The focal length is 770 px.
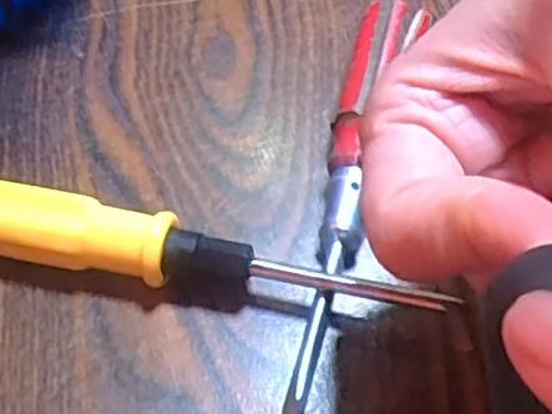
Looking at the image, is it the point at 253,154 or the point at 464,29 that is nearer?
the point at 464,29

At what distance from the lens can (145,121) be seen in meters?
0.250

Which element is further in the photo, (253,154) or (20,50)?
(20,50)

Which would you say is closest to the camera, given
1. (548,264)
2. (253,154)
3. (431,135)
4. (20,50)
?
(548,264)

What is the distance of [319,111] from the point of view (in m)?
0.251

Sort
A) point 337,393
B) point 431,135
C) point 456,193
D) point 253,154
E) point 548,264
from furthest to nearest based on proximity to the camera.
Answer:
point 253,154, point 337,393, point 431,135, point 456,193, point 548,264

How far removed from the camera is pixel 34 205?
210 mm

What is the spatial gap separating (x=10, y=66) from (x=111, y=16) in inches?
1.62

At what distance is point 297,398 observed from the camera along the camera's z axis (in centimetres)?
19.9

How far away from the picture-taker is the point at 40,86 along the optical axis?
0.851 feet

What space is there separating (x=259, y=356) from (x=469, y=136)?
0.089 metres

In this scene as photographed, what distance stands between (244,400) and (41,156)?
4.11 inches

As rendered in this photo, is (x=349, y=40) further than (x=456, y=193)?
Yes

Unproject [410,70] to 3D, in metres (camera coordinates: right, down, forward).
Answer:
(0.027, -0.027, 0.154)

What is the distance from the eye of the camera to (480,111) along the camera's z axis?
150 mm

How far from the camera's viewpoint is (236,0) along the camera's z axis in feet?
0.926

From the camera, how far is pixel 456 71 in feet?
0.487

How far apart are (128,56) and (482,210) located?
0.179 m

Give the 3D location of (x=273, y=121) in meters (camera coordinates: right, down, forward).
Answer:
(-0.001, -0.028, 0.250)

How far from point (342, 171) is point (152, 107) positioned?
72 millimetres

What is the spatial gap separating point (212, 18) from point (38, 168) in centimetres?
8.5

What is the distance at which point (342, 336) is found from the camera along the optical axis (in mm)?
208

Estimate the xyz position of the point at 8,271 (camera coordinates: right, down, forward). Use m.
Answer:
(-0.077, 0.019, 0.218)
